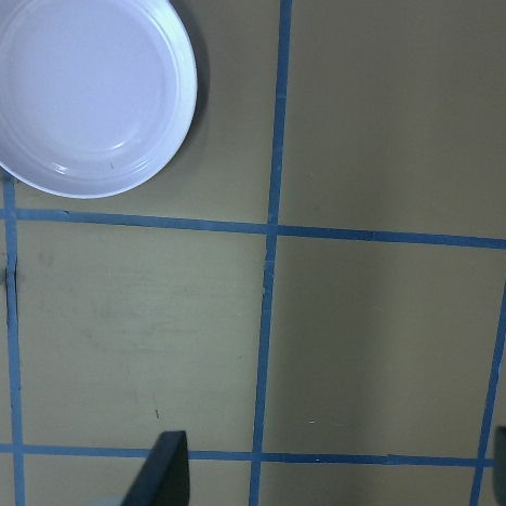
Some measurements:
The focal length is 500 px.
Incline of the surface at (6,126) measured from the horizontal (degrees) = 29
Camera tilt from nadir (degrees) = 11
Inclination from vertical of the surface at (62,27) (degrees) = 87
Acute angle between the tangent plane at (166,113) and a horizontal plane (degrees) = 22
